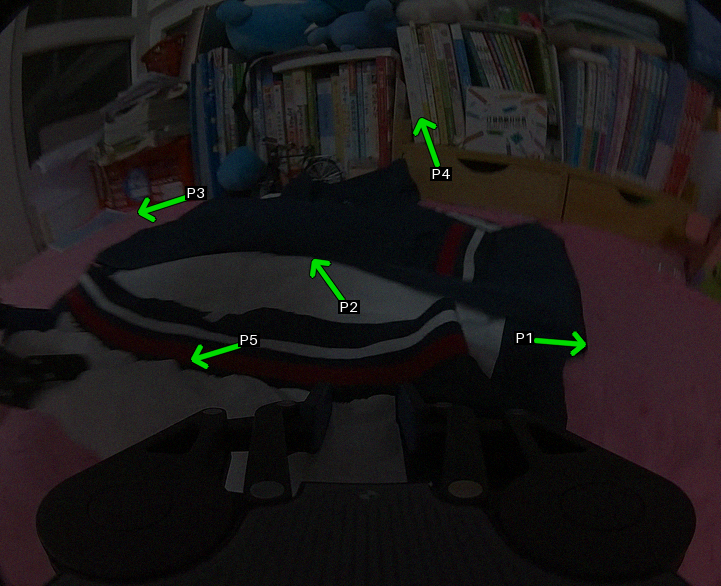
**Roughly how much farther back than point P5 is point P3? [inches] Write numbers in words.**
fourteen inches

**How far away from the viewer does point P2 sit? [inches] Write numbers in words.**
ten inches

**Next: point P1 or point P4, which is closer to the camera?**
point P1

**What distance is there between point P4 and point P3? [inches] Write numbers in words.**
twenty-one inches

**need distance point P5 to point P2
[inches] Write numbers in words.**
four inches

